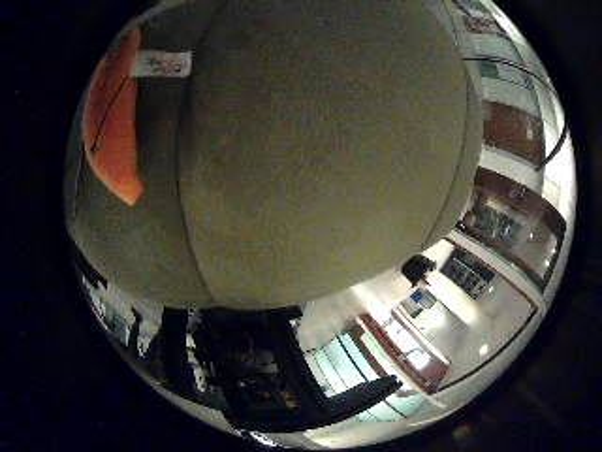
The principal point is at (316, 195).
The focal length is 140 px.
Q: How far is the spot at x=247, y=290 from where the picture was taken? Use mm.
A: 148 mm
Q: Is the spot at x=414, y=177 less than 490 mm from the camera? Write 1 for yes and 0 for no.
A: 1
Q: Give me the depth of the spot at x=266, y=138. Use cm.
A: 9.9 cm
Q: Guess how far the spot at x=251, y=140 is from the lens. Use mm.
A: 95 mm
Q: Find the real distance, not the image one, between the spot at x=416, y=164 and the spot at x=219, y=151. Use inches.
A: 9.8 in
